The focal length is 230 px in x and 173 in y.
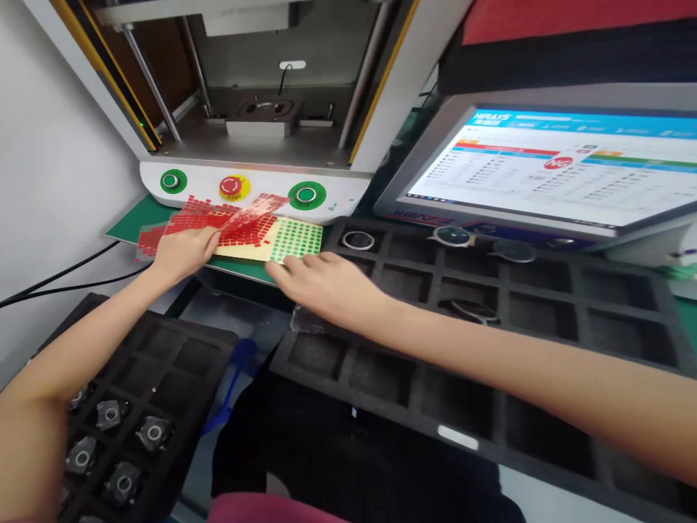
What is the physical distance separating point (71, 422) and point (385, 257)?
1.813ft

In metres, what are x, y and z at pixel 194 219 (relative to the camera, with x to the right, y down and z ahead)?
(-0.256, -0.102, 0.346)

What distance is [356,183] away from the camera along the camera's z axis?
39.2cm

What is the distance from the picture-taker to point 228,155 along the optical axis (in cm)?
37.0

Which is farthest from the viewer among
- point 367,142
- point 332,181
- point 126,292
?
point 332,181

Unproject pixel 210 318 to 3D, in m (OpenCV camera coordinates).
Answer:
(-0.558, 0.332, 0.873)

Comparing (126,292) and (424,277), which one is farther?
(424,277)

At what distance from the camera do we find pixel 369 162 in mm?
358

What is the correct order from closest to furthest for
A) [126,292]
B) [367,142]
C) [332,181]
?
[126,292], [367,142], [332,181]

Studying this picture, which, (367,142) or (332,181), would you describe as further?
(332,181)

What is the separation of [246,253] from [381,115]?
0.27 metres

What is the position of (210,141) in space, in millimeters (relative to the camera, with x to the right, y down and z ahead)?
(-243, -306, 381)

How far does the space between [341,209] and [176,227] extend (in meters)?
0.28

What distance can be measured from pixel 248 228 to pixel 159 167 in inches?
9.36

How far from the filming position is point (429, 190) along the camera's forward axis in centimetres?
39.3

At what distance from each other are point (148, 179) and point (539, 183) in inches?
21.61

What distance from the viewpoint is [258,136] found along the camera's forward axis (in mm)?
382

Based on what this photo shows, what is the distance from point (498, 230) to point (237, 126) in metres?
0.45

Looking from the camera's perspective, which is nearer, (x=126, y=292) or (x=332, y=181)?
(x=126, y=292)

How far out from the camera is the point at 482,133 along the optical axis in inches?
12.23

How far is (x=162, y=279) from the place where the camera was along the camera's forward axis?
22.9 centimetres

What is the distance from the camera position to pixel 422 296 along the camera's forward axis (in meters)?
0.37

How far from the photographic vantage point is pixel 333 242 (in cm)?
38.0
